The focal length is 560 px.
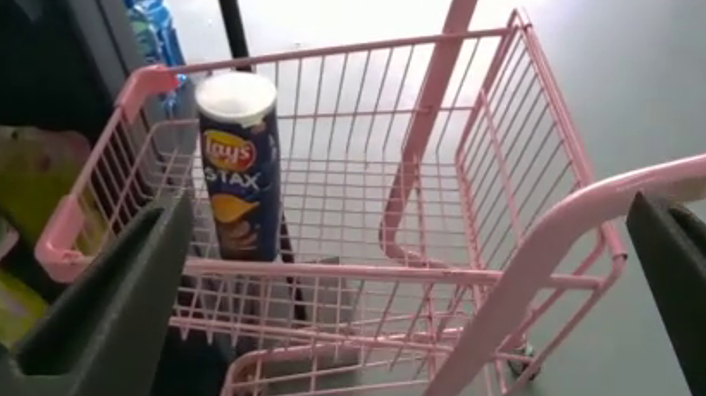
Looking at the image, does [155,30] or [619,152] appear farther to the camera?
[619,152]

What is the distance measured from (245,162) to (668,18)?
2.261 metres

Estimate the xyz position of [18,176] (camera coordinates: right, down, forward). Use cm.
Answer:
(-36.6, -2.3, 62.6)

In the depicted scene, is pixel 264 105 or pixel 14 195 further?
pixel 14 195

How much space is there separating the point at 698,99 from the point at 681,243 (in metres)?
2.099

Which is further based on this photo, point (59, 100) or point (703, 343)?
point (59, 100)

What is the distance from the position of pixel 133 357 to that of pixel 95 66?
1.895 feet

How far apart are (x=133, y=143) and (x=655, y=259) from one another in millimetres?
608

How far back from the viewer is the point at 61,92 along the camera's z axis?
23.89 inches

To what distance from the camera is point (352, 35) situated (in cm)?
222.7

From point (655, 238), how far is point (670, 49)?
230.5 cm

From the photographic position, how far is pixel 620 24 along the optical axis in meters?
2.183

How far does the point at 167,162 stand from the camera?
2.368ft

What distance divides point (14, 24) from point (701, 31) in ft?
7.610

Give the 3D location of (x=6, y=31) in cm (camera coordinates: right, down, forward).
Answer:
(-33.3, -15.9, 55.7)

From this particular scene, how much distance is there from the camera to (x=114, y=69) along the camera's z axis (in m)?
0.640

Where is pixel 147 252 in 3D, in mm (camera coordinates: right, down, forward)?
(-37, 10, 102)

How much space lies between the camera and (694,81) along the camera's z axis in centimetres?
192.4

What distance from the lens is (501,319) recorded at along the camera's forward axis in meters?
0.408

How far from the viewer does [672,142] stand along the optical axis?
173.2cm

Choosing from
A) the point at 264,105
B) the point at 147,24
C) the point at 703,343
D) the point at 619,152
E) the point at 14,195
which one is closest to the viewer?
the point at 703,343

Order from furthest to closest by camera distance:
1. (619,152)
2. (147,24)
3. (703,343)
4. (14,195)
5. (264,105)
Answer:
(619,152) → (147,24) → (14,195) → (264,105) → (703,343)

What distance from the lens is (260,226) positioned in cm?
55.8
